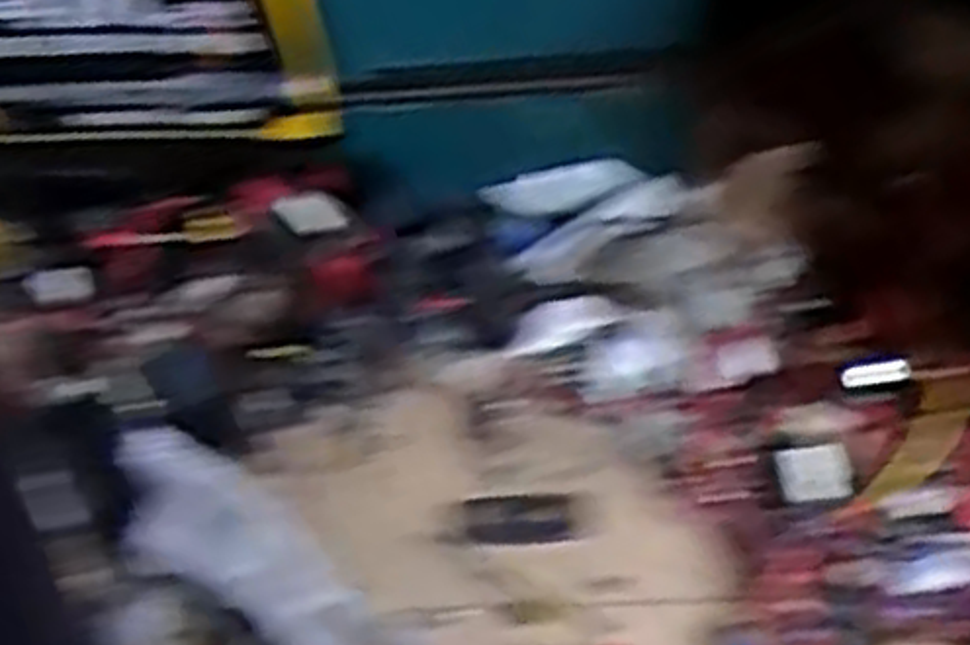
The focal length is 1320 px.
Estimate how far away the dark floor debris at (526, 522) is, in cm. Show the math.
Endpoints: (460, 523), (576, 519)
Real size ≈ 7.1 cm
Size in pixels = √((576 - 460)² + (523 - 519)²) = 116 px
Depth = focal length × real size / size in pixels = 1320 × 7.1 / 116 = 80.8 cm
